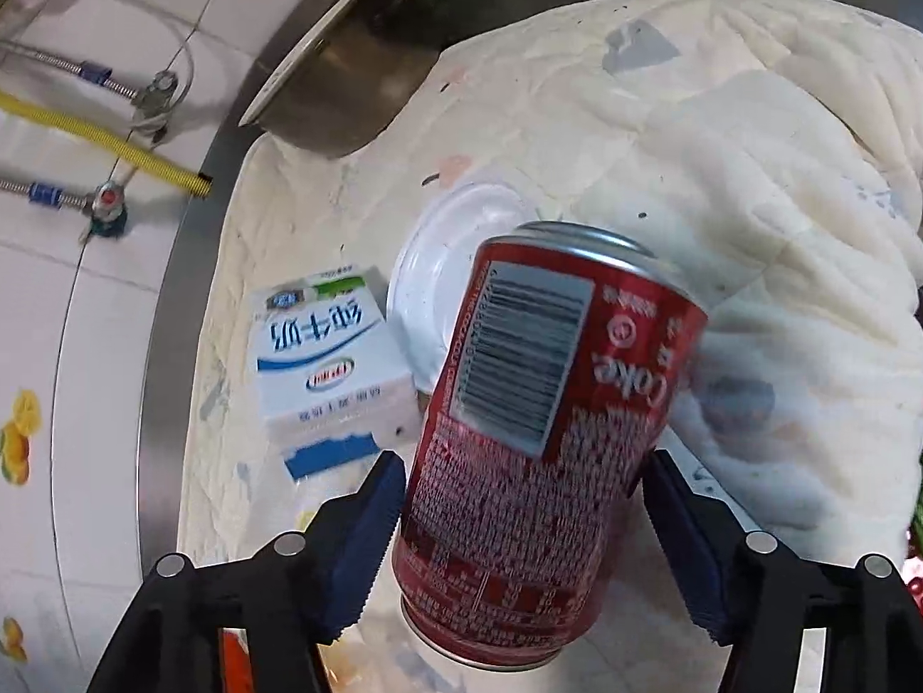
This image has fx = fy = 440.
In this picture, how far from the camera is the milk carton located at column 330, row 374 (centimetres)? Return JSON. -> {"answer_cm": 16.2}
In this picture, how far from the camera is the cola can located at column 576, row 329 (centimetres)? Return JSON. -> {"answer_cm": 8.9}
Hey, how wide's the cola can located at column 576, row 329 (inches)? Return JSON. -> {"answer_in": 2.1}
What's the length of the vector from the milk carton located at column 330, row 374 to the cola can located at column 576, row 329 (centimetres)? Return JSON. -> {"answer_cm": 11.4}
